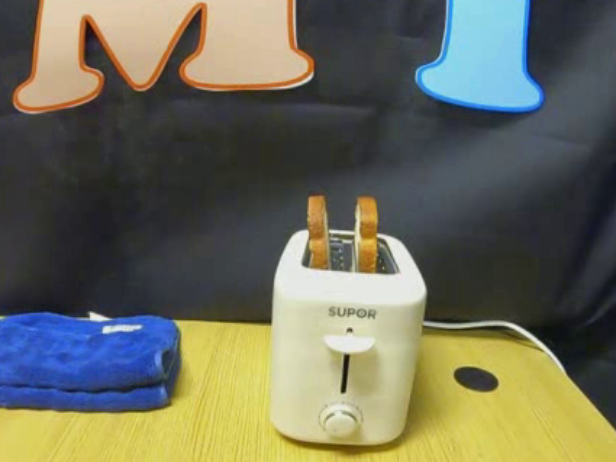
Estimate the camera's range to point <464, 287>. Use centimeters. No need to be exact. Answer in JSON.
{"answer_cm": 59}
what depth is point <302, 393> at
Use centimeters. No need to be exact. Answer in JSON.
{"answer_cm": 36}
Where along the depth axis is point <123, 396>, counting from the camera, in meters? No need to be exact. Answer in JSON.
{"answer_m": 0.42}
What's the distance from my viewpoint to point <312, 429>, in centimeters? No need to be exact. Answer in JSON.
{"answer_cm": 36}
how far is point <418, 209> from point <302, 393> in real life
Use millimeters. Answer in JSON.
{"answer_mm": 319}
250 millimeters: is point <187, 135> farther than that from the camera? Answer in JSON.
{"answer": true}
